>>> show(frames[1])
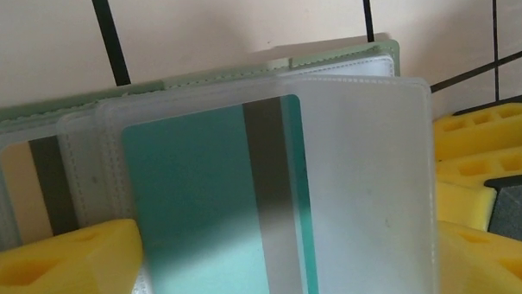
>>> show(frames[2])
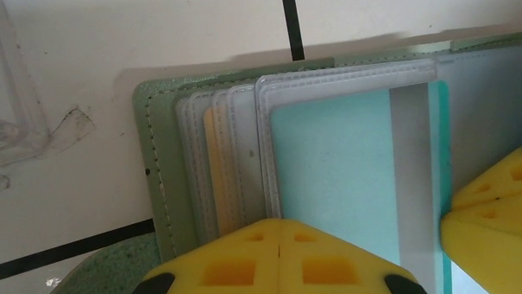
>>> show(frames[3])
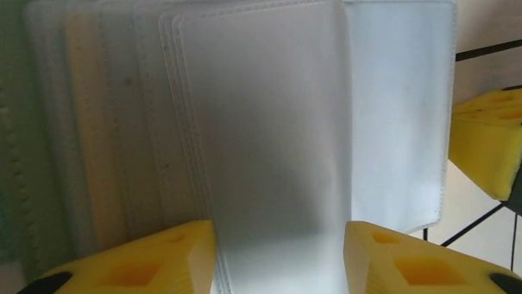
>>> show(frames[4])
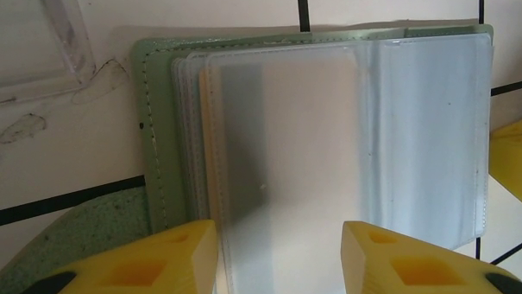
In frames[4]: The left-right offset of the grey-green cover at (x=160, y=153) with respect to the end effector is 3.4 cm left.
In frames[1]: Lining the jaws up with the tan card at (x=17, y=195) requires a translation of 6.4 cm left and 1.7 cm up.
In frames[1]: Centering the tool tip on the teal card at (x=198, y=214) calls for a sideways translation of 2.4 cm left.
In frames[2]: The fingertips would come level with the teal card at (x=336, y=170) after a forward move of 1.0 cm.
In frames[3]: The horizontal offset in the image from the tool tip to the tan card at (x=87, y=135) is 4.3 cm left.
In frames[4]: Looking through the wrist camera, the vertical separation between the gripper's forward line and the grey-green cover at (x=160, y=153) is 1.8 cm up.
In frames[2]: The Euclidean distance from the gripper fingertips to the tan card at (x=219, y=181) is 2.3 cm.
